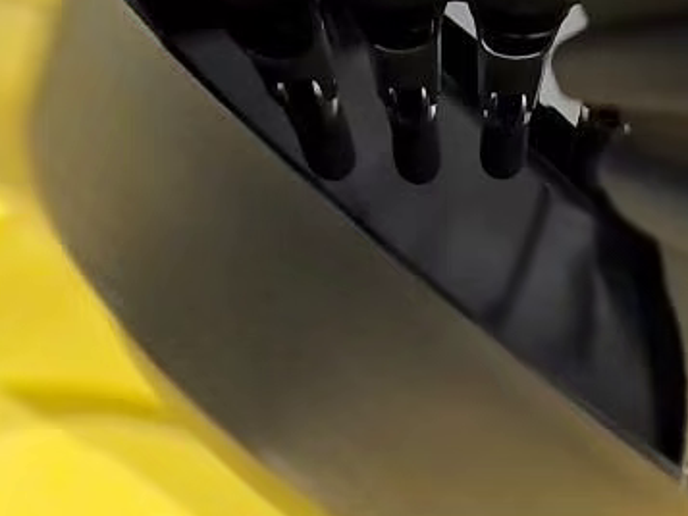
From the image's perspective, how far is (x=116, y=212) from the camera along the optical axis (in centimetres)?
11.4

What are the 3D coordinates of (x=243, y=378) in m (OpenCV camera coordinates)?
(-0.018, 0.022, 0.111)

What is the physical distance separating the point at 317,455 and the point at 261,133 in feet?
0.188

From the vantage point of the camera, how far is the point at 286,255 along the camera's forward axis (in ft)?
0.328

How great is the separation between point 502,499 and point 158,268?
0.073m

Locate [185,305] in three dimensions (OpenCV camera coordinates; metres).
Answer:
(-0.028, 0.009, 0.114)

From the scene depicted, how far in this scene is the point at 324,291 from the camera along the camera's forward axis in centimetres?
9.9

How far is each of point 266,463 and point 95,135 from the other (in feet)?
0.218

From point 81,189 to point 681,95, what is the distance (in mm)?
100

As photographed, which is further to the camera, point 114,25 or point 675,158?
point 114,25

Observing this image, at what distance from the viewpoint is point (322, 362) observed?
0.335 ft

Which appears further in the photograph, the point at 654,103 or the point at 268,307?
the point at 268,307

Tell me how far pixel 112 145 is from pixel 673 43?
88 mm

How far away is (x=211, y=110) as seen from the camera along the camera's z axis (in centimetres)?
9.6

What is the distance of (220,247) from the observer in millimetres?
106

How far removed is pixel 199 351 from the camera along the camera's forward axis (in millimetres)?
115

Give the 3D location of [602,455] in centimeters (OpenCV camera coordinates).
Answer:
(4.1, 3.1, 8.8)

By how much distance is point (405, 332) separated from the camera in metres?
0.093

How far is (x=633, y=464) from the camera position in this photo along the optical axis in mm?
87

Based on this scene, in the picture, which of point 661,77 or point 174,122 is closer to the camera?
point 661,77

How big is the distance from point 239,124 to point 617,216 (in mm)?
201
